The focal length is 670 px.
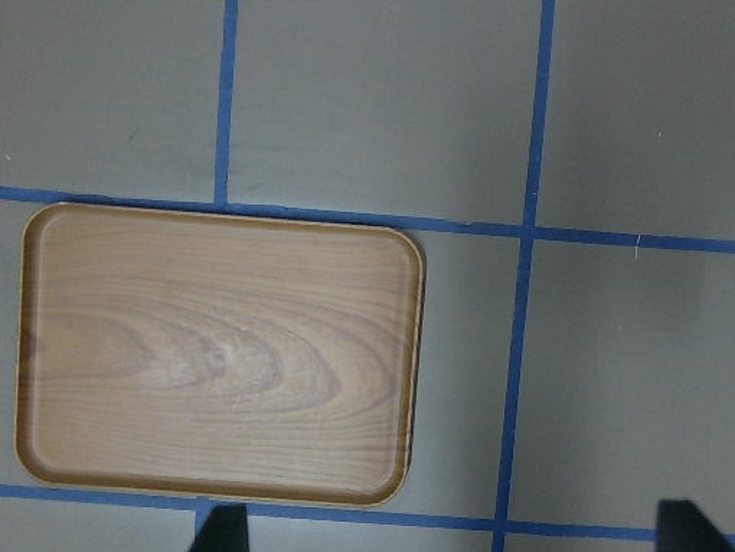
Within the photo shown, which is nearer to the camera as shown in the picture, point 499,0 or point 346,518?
point 499,0

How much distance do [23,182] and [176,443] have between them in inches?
9.40

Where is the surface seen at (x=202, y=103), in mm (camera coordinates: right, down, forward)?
(-128, -135, 527)

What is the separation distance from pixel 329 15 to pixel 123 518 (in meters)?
0.44

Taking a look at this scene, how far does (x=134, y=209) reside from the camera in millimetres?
533

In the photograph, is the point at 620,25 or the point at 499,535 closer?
the point at 620,25

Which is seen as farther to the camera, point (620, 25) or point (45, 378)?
point (45, 378)

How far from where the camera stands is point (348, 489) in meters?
0.55

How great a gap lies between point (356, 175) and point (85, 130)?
21.4cm

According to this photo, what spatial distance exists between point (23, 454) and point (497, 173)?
1.450 feet

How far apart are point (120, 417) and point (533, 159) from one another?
1.278 ft

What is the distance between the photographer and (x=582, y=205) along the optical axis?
0.52 m

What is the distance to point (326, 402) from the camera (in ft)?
1.77

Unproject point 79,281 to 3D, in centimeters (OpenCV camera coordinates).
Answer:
(-22.7, 0.5, 53.8)

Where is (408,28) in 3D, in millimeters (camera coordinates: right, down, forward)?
(32, -193, 517)

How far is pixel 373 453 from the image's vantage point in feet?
1.78

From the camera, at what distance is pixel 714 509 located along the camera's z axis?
53.8cm

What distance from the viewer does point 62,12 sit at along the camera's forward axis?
0.53 metres

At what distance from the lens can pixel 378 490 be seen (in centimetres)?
54.4

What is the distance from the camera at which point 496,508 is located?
21.41 inches

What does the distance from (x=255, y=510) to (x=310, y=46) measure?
0.38 m
